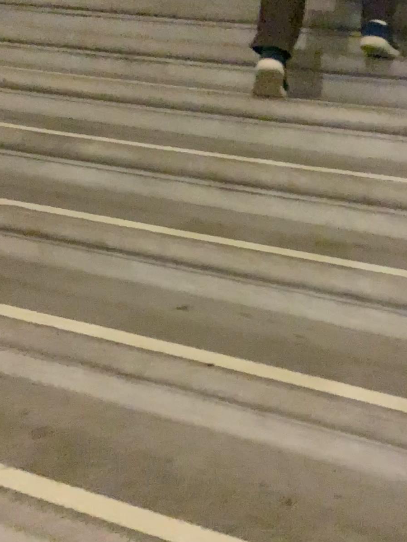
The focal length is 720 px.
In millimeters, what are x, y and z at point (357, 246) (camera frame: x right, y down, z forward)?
(378, -60, 1744)

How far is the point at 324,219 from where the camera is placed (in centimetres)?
187

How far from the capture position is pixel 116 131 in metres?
2.25

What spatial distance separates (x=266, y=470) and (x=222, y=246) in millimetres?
542

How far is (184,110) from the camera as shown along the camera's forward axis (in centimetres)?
232

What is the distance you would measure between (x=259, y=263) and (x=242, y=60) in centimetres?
112

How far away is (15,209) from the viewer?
1.98 m

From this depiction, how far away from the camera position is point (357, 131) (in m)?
2.12

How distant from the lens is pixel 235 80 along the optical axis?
2417mm

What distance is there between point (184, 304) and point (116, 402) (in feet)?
0.92

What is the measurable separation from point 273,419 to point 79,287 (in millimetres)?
613

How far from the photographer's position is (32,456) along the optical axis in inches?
53.9

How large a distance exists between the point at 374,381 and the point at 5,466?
0.71 meters

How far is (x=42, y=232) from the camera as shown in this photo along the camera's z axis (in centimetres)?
194

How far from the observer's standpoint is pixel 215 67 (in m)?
2.50

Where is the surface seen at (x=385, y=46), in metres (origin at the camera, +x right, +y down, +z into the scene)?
(0.60, -0.74, 2.28)

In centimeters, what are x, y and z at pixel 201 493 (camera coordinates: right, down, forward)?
(0, 39, 129)
